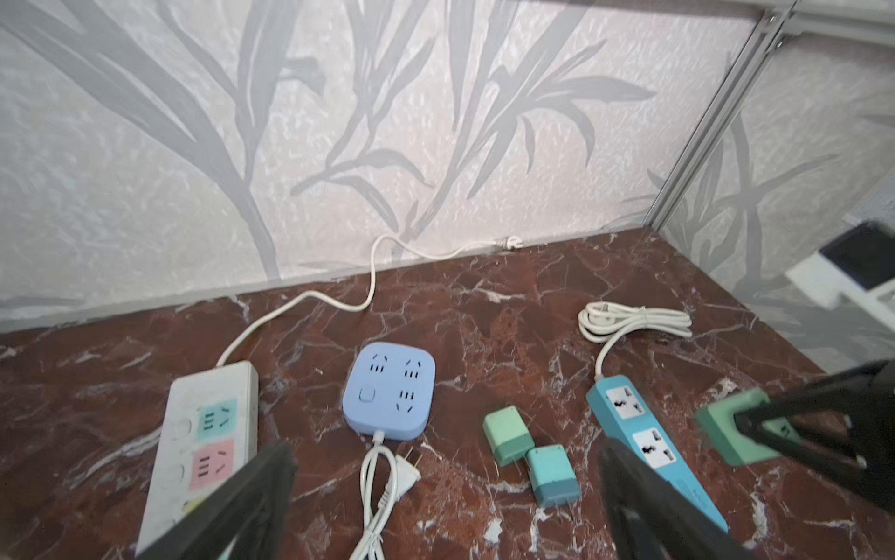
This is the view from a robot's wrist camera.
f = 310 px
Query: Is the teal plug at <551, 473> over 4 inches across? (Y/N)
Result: N.
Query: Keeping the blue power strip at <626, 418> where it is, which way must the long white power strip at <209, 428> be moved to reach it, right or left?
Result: Right.
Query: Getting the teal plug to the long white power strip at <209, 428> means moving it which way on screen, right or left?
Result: Left.
